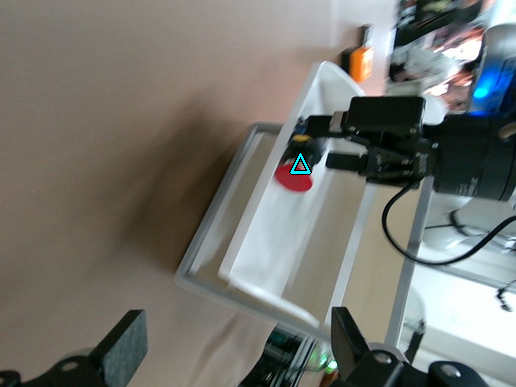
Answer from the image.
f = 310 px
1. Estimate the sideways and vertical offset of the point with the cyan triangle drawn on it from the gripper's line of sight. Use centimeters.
right: 4.8 centimetres, then up: 8.2 centimetres
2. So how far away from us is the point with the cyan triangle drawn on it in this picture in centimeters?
30.1 centimetres
